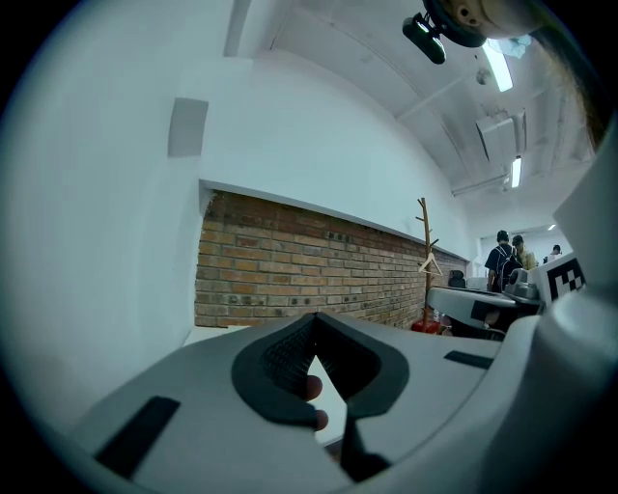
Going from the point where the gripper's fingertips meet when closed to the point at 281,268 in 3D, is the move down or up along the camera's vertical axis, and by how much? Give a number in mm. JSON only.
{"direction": "down", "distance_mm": 80}

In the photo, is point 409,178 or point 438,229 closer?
point 409,178

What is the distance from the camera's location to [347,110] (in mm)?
1012

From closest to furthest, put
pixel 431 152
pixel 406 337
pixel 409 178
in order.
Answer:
pixel 406 337, pixel 409 178, pixel 431 152

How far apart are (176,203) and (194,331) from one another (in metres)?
0.538

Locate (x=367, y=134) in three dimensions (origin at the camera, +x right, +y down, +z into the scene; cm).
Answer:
(50.4, -97.0, 107.2)

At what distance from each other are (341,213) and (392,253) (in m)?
0.727

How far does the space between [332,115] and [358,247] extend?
1.040m

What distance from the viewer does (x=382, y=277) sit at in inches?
43.56

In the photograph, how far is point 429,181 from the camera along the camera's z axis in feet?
5.471

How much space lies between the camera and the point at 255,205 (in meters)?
0.734

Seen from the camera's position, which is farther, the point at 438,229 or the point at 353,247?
the point at 438,229

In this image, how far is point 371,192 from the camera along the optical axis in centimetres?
94.9

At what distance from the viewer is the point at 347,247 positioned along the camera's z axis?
0.974 meters

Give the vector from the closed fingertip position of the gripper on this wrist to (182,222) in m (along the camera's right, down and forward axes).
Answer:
(-0.476, -0.132, 0.324)

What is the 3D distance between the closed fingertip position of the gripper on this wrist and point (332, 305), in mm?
834

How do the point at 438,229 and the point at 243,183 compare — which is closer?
the point at 243,183

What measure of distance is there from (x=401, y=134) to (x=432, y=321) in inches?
92.91

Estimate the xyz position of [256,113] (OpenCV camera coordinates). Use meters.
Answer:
(-0.300, -0.724, 0.622)

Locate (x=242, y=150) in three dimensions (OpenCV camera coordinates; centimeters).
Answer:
(-31.6, -43.9, 57.9)

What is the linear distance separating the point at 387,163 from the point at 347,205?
2.508 ft

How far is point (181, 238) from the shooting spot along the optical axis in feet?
1.418

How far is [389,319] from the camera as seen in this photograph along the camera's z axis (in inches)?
43.00

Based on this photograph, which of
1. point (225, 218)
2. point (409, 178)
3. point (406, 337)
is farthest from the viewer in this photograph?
point (409, 178)

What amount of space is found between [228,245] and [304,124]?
2.754ft

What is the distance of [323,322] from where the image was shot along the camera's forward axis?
0.092 m

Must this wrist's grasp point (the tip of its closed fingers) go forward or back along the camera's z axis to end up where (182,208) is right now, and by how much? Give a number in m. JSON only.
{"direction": "forward", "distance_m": 0.306}
